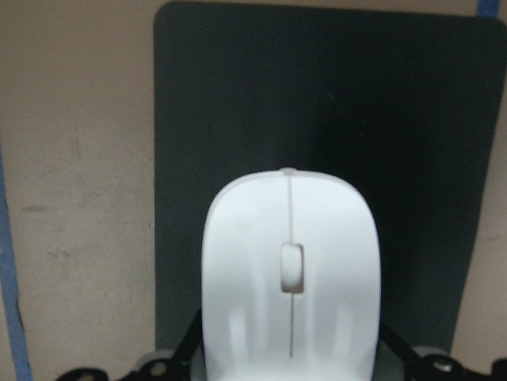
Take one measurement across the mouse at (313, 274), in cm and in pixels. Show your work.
Actual size ~ 5.5 cm
Endpoints: (202, 274), (379, 274)
Size in the image = 379 - 202 = 177 px
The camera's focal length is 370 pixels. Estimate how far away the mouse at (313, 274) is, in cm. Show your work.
Depth = focal length * actual size / size in the image = 370 * 5.5 / 177 = 11.5 cm
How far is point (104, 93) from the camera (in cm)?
17.9
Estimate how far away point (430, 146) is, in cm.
17.9
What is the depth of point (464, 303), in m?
0.199
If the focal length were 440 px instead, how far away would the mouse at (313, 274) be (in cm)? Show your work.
Depth = focal length * actual size / size in the image = 440 * 5.5 / 177 = 13.7 cm
